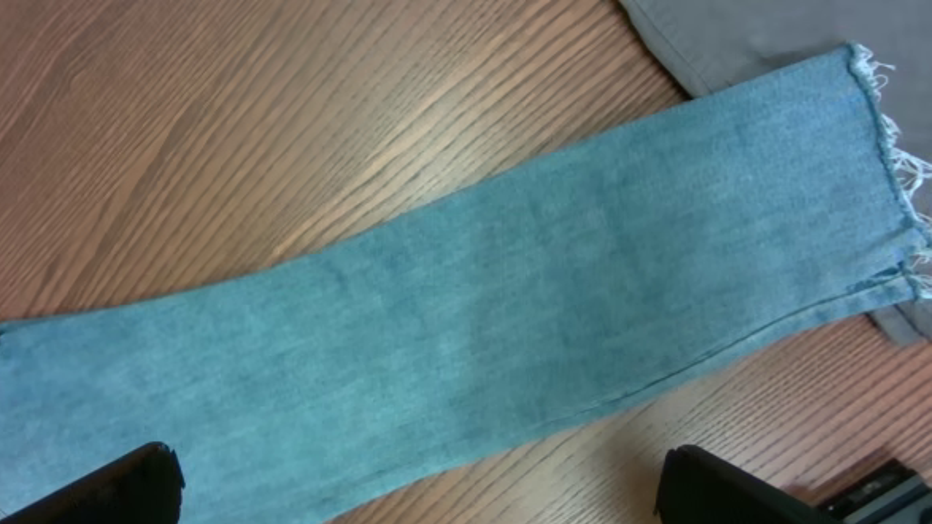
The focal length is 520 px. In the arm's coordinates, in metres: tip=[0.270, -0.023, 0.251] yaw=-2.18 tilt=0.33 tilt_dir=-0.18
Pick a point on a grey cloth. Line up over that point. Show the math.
Grey cloth: at (710, 38)
Going straight down, the gripper lands at: (475, 287)
Error right in the image ≈ 0.132 m
Error up in the image ≈ 0.150 m
Image right, in the arm's axes = (cos(yaw), sin(yaw)) = (cos(-2.18), sin(-2.18)) = (-0.572, -0.820)
Image up, in the arm's axes = (-sin(yaw), cos(yaw)) = (0.820, -0.572)
Move = error right · image right + error up · image up = 0.132 · (-0.572, -0.820) + 0.150 · (0.820, -0.572) = (0.047, -0.194) m
Target = tip + move = (0.270, -0.023) + (0.047, -0.194) = (0.317, -0.217) m
Distance to move = √(0.047² + (-0.194)²) = 0.200 m
Already lined up (within 0.02 m)? 0.200 ≥ 0.02, so no
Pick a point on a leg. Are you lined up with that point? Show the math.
Leg: at (470, 318)
Going straight down, the gripper lands at: (475, 287)
Error right in the image ≈ -0.002 m
Error up in the image ≈ -0.021 m
Image right, in the arm's axes = (cos(yaw), sin(yaw)) = (cos(-2.18), sin(-2.18)) = (-0.572, -0.820)
Image up, in the arm's axes = (-sin(yaw), cos(yaw)) = (0.820, -0.572)
Move = error right · image right + error up · image up = -0.002 · (-0.572, -0.820) + (-0.021) · (0.820, -0.572) = (-0.016, 0.014) m
Target = tip + move = (0.270, -0.023) + (-0.016, 0.014) = (0.254, -0.009) m
Distance to move = √((-0.016)² + 0.014²) = 0.021 m
Lined up (within 0.02 m)? 0.021 ≥ 0.02, so no
